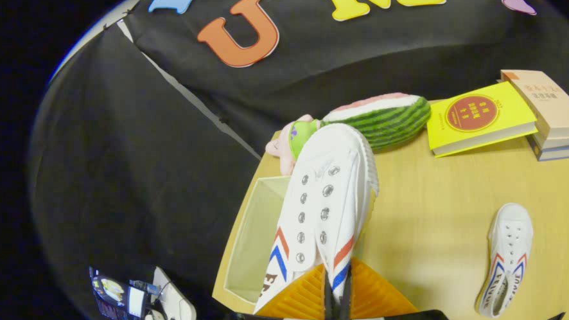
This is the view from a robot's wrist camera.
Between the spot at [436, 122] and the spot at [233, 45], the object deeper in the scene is the spot at [233, 45].
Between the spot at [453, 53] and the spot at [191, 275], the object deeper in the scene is the spot at [191, 275].
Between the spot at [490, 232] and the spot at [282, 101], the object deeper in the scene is the spot at [282, 101].
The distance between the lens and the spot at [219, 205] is 101.7 centimetres.
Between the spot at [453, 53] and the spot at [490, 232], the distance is 59.4 centimetres.
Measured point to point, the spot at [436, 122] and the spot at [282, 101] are 56.9 centimetres apart.
